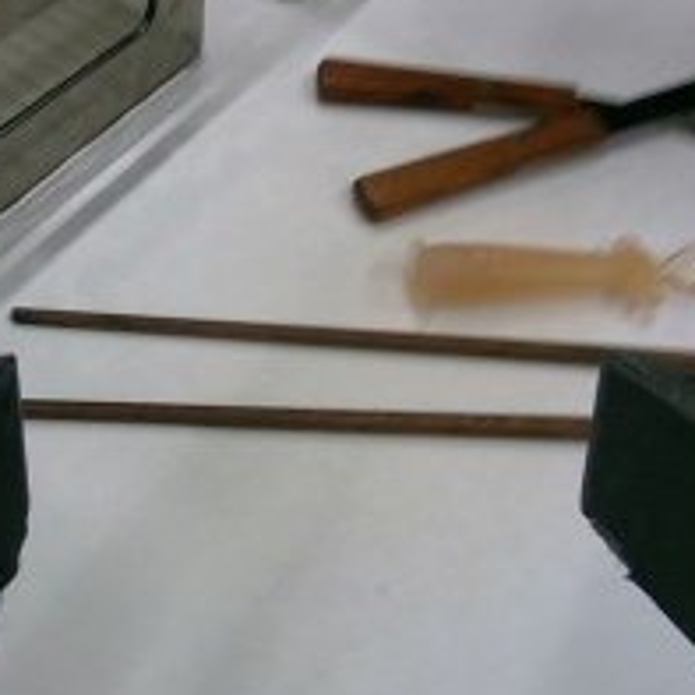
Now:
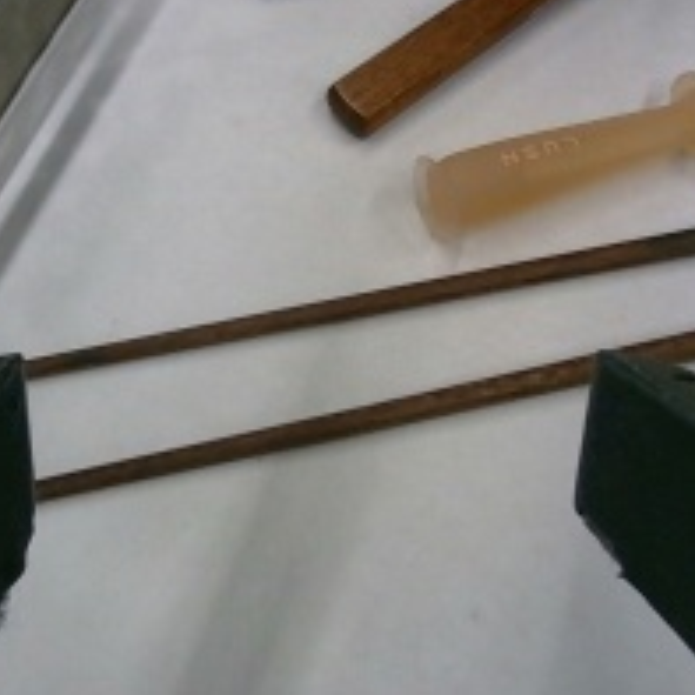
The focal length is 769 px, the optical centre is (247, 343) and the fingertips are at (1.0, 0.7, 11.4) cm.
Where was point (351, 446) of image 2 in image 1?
[312, 438]
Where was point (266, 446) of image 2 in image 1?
[244, 421]
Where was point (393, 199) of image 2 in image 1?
[386, 270]
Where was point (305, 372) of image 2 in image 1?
[289, 374]
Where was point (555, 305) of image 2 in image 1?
[495, 375]
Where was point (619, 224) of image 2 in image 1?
[556, 331]
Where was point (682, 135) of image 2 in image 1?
[614, 276]
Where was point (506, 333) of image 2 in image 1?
[453, 385]
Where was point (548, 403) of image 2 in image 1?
[471, 444]
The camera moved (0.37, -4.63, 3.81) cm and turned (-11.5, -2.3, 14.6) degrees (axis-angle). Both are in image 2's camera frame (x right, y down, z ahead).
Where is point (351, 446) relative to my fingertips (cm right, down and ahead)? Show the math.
In image 1: (312, 438)
Lens distortion: small
Corrected for the turn = (312, 438) rotated by (11.5, 2.3, -14.6) degrees = (345, 261)
Disparity in y = 261 - 446 = -185 px
Pixels from centre = 261 - 343 = -82 px
Depth = (focal length × move down - pixels from centre × move ahead) / disparity = (769 × (-4.63) - (-82) × 3.81) / (-185) = (-3560.47 - (-312.42)) / (-185) = -3248.05 / (-185) = 17.6 cm
Right of the camera = (x - centre x) × depth / focal length = (351 - 247) × 17.6 / 769 = 2.4 cm
Down from the camera = (y - centre y) × depth / focal length = (446 - 343) × 17.6 / 769 = 2.4 cm
From the fingertips = (right, down, depth) - fingertips = (2.4, 2.4, 17.6) - (1.0, 0.7, 11.4) = (1.4, 1.7, 6.2) cm
Between the fingers? no
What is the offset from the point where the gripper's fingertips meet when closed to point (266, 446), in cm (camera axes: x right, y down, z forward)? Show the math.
In image 1: (244, 421)
Lens distortion: small
Corrected for the turn = (244, 421) rotated by (11.5, 2.3, -14.6) degrees = (275, 262)
Disparity in y = 262 - 446 = -184 px
Pixels from centre = 262 - 343 = -81 px
Depth = (focal length × move down - pixels from centre × move ahead) / disparity = (769 × (-4.63) - (-81) × 3.81) / (-184) = (-3560.47 - (-308.61)) / (-184) = -3251.86 / (-184) = 17.7 cm
Right of the camera = (x - centre x) × depth / focal length = (266 - 247) × 17.7 / 769 = 0.4 cm
Down from the camera = (y - centre y) × depth / focal length = (446 - 343) × 17.7 / 769 = 2.4 cm
From the fingertips = (right, down, depth) - fingertips = (0.4, 2.4, 17.7) - (1.0, 0.7, 11.4) = (-0.6, 1.7, 6.3) cm
Between the fingers? no
